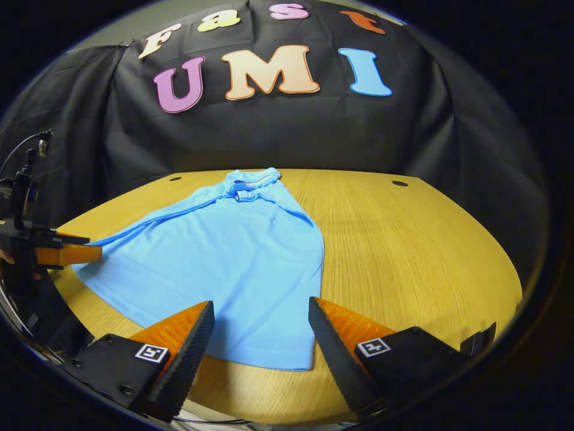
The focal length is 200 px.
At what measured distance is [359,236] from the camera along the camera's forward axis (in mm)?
264

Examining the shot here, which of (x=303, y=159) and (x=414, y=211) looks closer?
(x=414, y=211)

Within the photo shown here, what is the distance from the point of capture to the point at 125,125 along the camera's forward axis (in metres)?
0.638

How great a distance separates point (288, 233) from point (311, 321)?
0.553 ft

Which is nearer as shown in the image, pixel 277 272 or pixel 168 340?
pixel 168 340

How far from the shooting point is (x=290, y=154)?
2.337ft

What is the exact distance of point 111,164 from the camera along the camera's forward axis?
2.237ft

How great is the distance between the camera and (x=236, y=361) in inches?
3.94

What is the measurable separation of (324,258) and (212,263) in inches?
5.42

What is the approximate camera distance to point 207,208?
1.251 feet

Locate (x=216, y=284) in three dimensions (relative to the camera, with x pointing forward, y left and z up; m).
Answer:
(0.185, 0.074, -0.085)

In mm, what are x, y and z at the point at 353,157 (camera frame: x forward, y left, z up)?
(678, -261, 253)

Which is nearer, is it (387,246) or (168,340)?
(168,340)

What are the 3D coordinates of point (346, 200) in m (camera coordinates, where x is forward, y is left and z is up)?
(0.404, -0.131, 0.038)

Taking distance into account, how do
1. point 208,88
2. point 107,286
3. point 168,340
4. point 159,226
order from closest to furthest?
1. point 168,340
2. point 107,286
3. point 159,226
4. point 208,88

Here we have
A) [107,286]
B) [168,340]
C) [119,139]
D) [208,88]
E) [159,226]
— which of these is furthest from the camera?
[119,139]

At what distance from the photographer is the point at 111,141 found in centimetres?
63.2

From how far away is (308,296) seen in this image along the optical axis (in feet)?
0.551

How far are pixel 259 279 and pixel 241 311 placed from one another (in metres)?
0.049

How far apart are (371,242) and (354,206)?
0.458ft

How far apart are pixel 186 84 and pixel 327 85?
0.585m

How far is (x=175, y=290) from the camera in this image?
6.68 inches

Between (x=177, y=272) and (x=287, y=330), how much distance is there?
0.510ft
